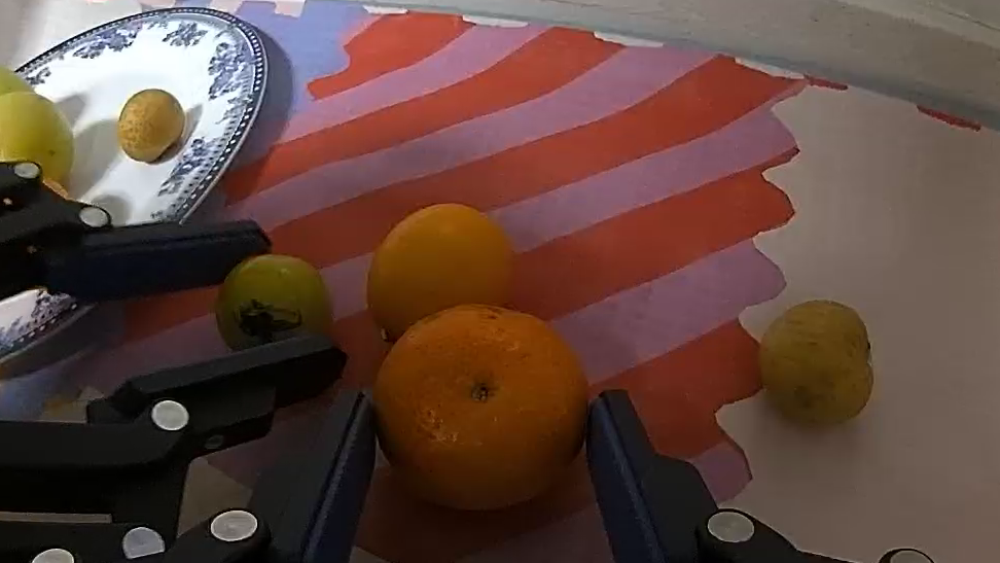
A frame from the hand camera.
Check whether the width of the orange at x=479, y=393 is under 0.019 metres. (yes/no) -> No.
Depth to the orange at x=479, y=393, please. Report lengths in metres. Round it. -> Roughly 0.11 metres.
